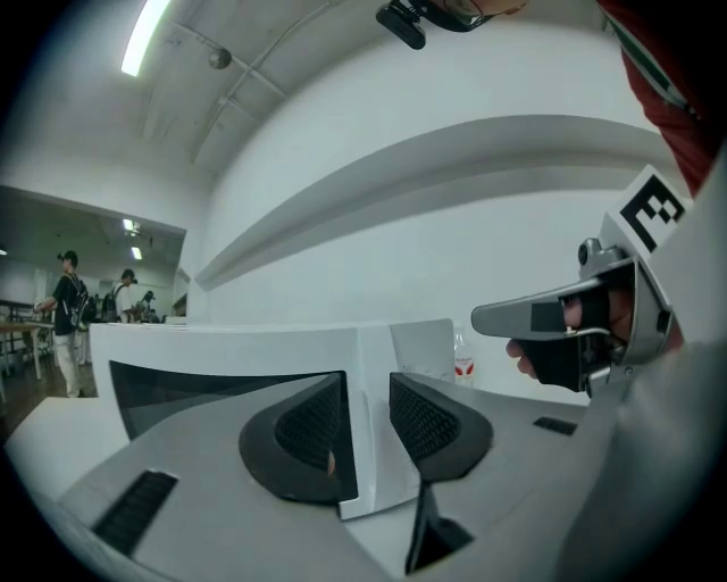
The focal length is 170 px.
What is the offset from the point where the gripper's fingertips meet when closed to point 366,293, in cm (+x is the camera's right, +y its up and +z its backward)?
(-0.5, 3.9, -47.3)

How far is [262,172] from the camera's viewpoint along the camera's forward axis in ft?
2.655

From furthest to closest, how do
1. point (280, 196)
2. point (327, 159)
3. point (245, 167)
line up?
point (245, 167) > point (280, 196) > point (327, 159)

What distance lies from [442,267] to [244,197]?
1.208 m

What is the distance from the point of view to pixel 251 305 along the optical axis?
973mm

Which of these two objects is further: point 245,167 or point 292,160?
point 245,167

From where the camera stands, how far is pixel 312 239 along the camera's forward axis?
0.741m

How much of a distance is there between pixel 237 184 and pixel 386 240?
4.403 feet

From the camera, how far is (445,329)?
16.7 cm

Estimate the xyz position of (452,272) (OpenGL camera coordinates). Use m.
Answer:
(0.248, 0.049, -0.456)

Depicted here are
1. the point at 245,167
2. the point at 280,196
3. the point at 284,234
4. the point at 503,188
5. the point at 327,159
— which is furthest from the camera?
the point at 245,167

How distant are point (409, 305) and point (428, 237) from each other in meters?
0.218

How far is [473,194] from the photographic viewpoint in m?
0.438

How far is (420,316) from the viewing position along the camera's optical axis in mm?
487

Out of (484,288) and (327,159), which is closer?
(484,288)

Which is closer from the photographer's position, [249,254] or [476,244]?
[476,244]

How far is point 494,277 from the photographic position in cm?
40.0

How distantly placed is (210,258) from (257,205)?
2.747ft

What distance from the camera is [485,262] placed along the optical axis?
41.4cm

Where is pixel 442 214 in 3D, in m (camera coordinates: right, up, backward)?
(0.238, 0.234, -0.482)

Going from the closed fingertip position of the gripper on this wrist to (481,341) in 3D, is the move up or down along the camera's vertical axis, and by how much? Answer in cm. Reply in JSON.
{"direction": "down", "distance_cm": 8.5}

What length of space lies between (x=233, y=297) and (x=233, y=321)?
184 millimetres

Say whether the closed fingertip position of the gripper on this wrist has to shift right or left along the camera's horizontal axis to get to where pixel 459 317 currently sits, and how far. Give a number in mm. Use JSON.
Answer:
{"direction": "right", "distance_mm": 250}

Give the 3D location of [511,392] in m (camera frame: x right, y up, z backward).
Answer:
(0.392, -0.277, -0.336)

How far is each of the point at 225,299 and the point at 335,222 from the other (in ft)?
4.138

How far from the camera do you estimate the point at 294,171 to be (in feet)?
2.036

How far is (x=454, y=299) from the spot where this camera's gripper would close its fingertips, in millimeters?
415
